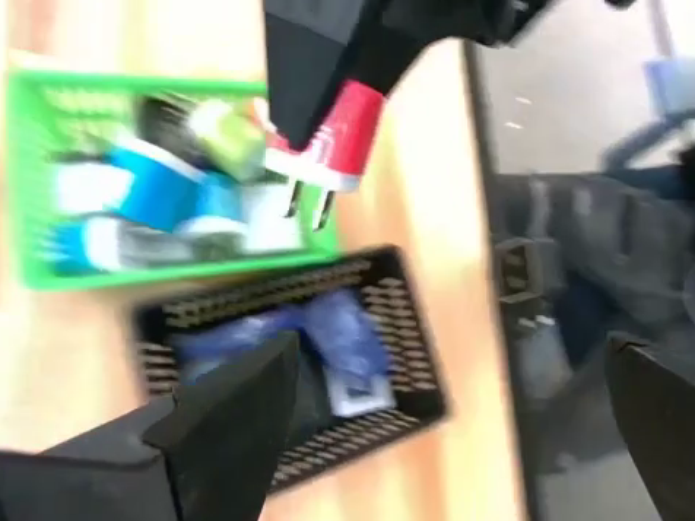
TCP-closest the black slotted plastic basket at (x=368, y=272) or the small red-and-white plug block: The small red-and-white plug block
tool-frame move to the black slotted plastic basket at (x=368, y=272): Left 37 mm, down 51 mm, forward 187 mm
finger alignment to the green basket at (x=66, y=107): Left 197 mm, up 51 mm
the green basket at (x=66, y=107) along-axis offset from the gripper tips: 171 mm
